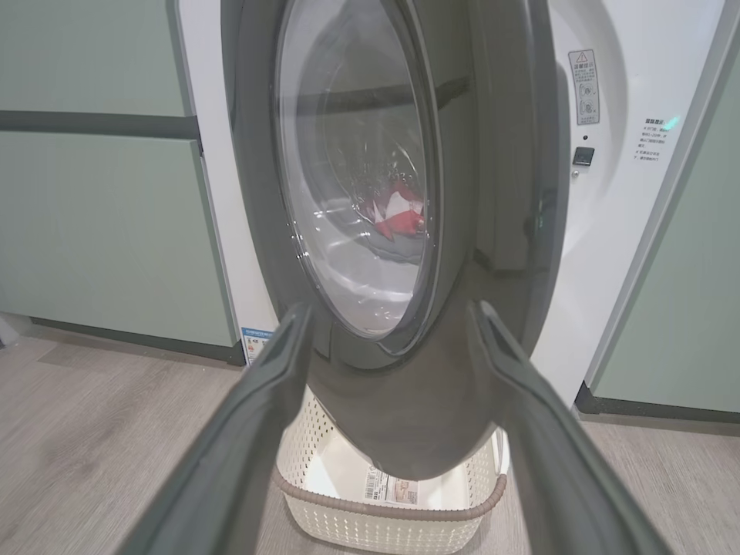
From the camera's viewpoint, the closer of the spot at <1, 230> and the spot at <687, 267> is the spot at <687, 267>.
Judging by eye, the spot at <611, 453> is 64.2 centimeters from the camera.
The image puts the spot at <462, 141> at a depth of 12.0 centimeters.
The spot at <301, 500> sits 42.9 centimeters from the camera.
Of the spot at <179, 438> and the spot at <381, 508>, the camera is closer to the spot at <381, 508>.
